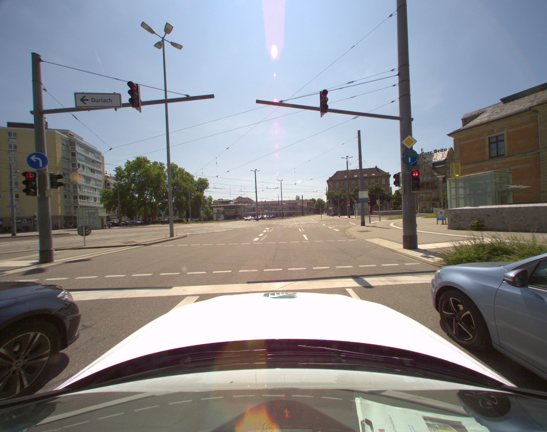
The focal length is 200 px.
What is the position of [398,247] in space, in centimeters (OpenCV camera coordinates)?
(531, 140, 894)

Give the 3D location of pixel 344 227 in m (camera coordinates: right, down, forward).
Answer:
(6.92, 1.33, 21.03)

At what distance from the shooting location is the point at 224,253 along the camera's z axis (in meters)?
8.37

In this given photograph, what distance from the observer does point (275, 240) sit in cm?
1251

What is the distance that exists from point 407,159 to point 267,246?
7.18 metres

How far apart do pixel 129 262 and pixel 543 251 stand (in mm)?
9316

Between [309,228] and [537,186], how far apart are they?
23.6 meters

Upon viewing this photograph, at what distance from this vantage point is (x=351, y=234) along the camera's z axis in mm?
15117

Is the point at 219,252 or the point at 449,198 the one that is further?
the point at 449,198

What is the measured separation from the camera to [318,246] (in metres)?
9.67

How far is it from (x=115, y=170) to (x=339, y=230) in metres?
67.3

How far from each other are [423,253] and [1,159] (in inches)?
3018

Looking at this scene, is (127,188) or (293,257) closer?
(293,257)

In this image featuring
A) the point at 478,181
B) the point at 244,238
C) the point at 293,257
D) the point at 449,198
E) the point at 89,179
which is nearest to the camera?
the point at 293,257

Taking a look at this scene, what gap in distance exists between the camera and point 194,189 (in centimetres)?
7693

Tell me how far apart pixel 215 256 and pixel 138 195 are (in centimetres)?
6057

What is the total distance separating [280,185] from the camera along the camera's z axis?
77.2 metres

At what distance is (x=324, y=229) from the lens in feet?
63.8

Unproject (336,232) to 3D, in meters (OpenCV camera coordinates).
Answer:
(4.90, 1.44, 17.00)

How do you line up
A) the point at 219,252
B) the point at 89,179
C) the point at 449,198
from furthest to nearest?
1. the point at 89,179
2. the point at 449,198
3. the point at 219,252

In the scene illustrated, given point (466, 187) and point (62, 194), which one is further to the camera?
point (62, 194)

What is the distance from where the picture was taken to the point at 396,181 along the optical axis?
8486 mm

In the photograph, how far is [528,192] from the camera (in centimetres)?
2139
